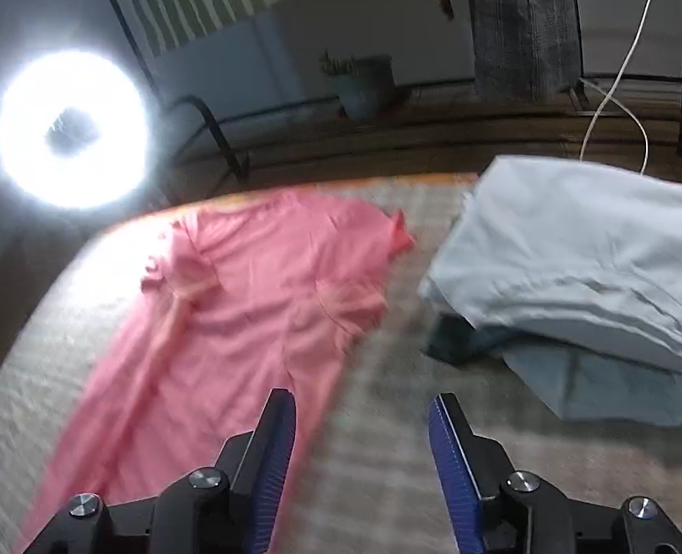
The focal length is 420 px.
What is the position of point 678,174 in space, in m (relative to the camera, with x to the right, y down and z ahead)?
(0.890, -0.282, 0.803)

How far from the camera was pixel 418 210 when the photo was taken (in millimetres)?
455

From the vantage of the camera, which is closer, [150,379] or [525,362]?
[525,362]

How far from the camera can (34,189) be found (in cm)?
60.2

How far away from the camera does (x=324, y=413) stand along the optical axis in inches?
11.91

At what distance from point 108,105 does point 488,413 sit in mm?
725

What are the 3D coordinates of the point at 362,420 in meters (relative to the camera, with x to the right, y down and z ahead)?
(0.015, 0.104, 0.287)

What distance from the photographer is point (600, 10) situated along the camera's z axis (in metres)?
0.875

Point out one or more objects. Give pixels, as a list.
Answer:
- grey checked blanket (590,492)

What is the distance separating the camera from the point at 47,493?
310 millimetres

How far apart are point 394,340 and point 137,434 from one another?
0.259m

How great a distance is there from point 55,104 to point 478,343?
2.397ft

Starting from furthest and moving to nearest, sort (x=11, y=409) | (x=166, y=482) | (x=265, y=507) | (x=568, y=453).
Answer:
(x=11, y=409) → (x=166, y=482) → (x=568, y=453) → (x=265, y=507)

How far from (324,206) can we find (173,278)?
207 mm

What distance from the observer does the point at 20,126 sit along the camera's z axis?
52.6 centimetres

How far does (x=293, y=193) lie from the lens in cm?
55.7

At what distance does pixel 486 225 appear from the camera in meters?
0.300

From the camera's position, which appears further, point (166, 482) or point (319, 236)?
point (319, 236)
